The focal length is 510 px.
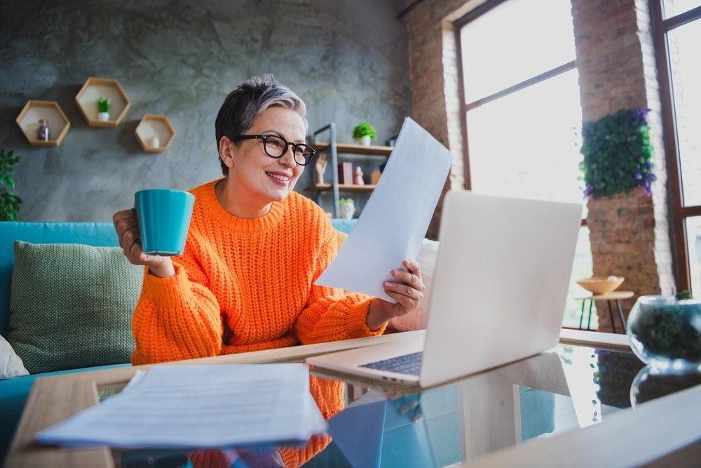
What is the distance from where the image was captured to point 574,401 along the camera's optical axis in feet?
1.94

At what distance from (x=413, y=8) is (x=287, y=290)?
16.5 feet

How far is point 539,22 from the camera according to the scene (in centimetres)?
443

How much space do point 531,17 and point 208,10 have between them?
2903 mm

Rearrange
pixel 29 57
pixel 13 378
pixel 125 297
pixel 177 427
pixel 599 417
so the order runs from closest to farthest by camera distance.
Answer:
pixel 177 427, pixel 599 417, pixel 13 378, pixel 125 297, pixel 29 57

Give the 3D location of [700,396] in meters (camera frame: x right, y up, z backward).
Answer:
(0.36, -0.17, -0.52)

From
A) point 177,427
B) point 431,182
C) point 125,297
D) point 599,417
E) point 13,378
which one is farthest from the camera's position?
point 125,297

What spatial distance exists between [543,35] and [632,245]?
2.04 meters

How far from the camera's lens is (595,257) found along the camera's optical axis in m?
3.72

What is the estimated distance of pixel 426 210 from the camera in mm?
873

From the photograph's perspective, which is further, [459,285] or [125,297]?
[125,297]

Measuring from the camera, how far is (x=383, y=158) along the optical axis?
5414mm

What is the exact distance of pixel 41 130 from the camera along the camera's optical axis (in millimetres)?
3908

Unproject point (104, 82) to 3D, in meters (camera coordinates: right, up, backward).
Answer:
(-2.02, 1.25, -4.19)

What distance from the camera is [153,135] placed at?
14.3ft

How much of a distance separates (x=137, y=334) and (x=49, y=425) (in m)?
0.55

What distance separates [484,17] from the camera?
4945 millimetres

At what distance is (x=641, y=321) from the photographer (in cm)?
73

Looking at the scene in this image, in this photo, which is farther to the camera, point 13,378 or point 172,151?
point 172,151

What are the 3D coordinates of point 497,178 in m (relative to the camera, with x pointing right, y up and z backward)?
(1.42, 0.53, -4.91)

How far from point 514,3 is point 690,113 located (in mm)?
1948

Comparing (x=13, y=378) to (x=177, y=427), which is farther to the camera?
(x=13, y=378)

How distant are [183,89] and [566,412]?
14.9 feet
